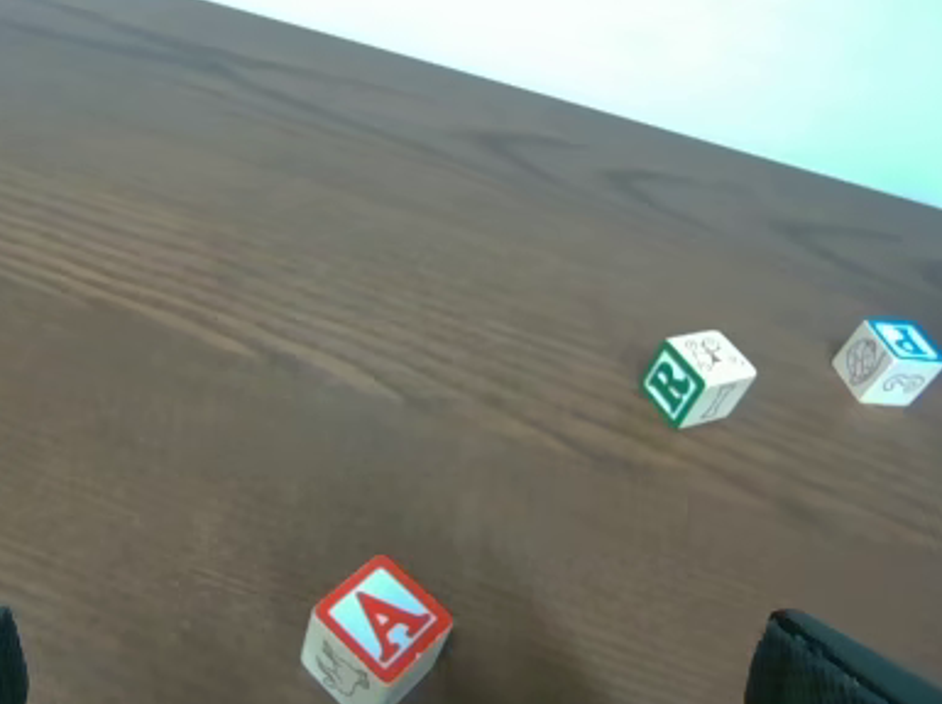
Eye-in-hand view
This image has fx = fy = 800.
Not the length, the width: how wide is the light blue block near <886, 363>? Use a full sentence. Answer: Measured across, the light blue block near <886, 363> comes to 1.7 in.
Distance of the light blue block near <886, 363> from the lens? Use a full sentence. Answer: The distance between the camera and the light blue block near <886, 363> comes out to 14.4 in.
